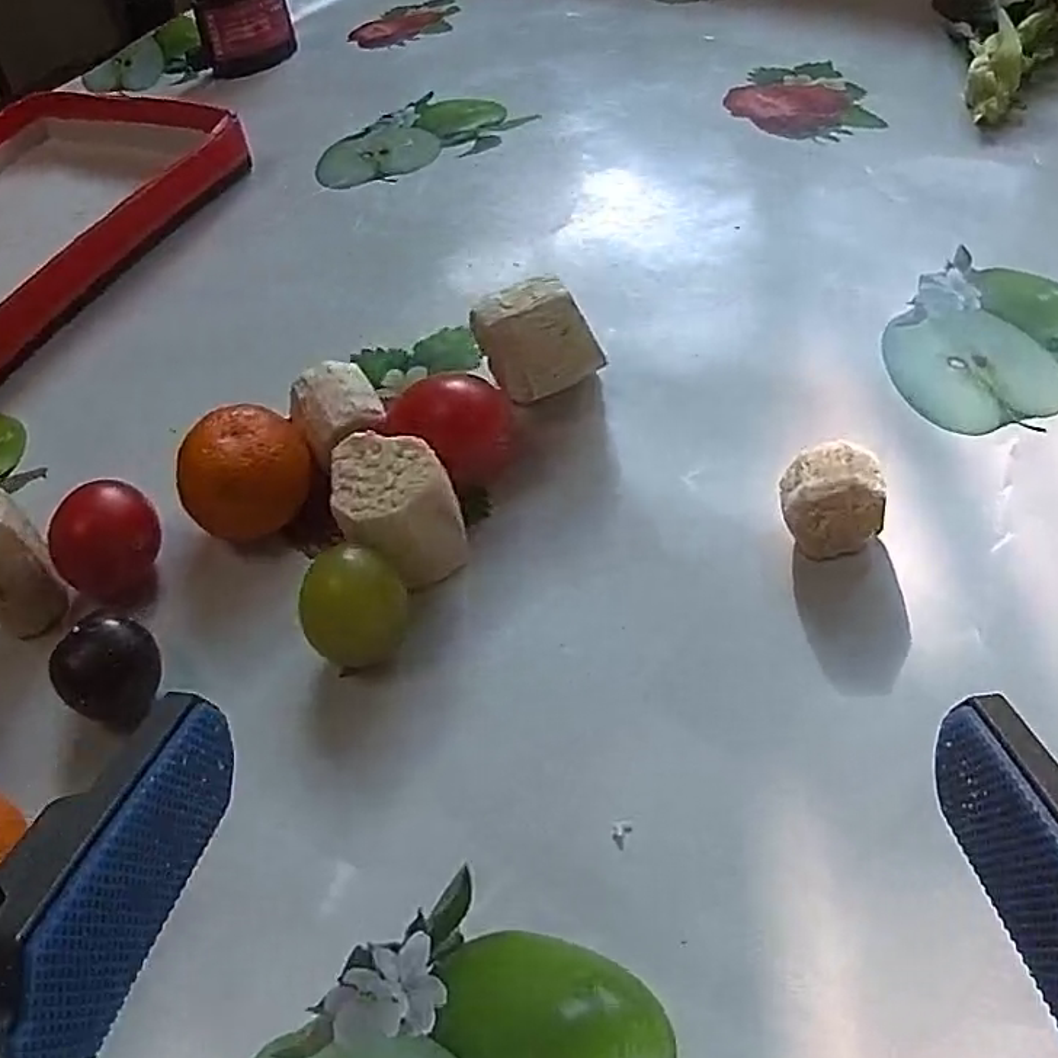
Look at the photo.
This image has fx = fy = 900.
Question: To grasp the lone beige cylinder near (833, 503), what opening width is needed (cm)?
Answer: approx. 2.6 cm

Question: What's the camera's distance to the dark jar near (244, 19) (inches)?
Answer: approx. 18.3 in

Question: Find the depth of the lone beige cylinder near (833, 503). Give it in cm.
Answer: approx. 20.3 cm

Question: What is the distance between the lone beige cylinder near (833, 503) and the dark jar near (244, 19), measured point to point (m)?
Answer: approx. 0.458 m

